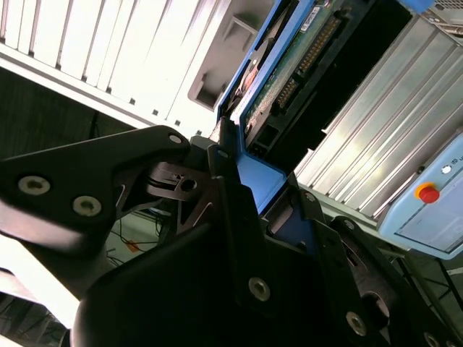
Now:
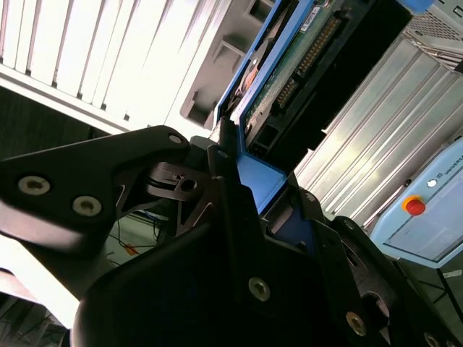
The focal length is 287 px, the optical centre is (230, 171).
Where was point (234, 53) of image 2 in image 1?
[245, 32]
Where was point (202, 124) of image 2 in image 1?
[211, 107]
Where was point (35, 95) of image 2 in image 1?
[38, 77]
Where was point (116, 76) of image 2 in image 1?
[122, 57]
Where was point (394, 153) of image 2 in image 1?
[406, 140]
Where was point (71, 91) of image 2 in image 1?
[75, 73]
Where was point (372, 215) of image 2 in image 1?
[382, 204]
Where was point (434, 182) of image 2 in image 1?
[448, 168]
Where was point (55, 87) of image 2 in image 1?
[59, 69]
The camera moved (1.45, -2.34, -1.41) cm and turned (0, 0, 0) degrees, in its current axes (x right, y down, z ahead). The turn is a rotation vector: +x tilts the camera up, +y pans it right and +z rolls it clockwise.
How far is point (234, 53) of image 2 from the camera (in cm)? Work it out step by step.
Match in image 1: (245, 32)
Lens distortion: small
Corrected for the turn = (245, 32) rotated by (0, 0, 0) degrees = (245, 32)
Parallax in y = 32 - 53 = -21 px
Pixels from centre = 32 - 171 = -139 px
Depth = (focal length × move down - pixels from centre × move ahead) / parallax = (287 × (-2.34) - (-139) × (-1.41)) / (-21) = (-671.58 - 195.99) / (-21) = -867.57 / (-21) = 41.3 cm
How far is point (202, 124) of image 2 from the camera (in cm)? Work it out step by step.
Match in image 1: (211, 107)
Lens distortion: small
Corrected for the turn = (211, 107) rotated by (0, 0, 0) degrees = (211, 107)
Parallax in y = 107 - 124 = -17 px
Pixels from centre = 107 - 171 = -64 px
Depth = (focal length × move down - pixels from centre × move ahead) / parallax = (287 × (-2.34) - (-64) × (-1.41)) / (-17) = (-671.58 - 90.24) / (-17) = -761.82 / (-17) = 44.8 cm
